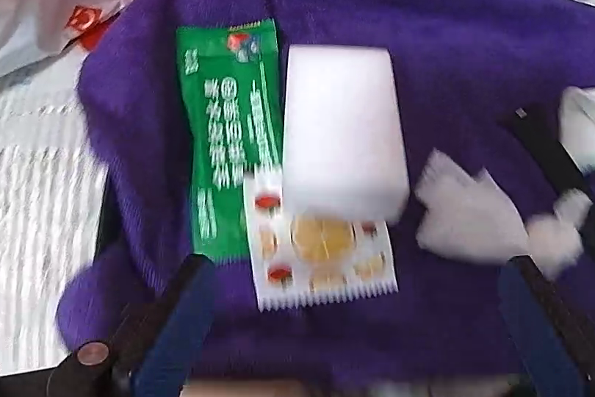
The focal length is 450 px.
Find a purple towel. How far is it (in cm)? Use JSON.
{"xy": [478, 52], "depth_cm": 26.9}
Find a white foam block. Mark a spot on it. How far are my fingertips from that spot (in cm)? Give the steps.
Where the fingertips would meet: at (358, 261), depth ≈ 13.1 cm
White foam block: at (344, 165), depth ≈ 17.9 cm
Forward = object depth − fingertip depth = 17.9 − 13.1 = 4.8 cm
Right of the fingertips ≈ -0.6 cm
Down from the fingertips ≈ -2.6 cm
Distance = √(forward² + right² + down²) = √(4.8² + (-0.6)² + (-2.6)²) = 5.5 cm
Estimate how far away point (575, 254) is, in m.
0.207
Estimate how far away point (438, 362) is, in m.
0.167
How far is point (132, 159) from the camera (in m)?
0.172
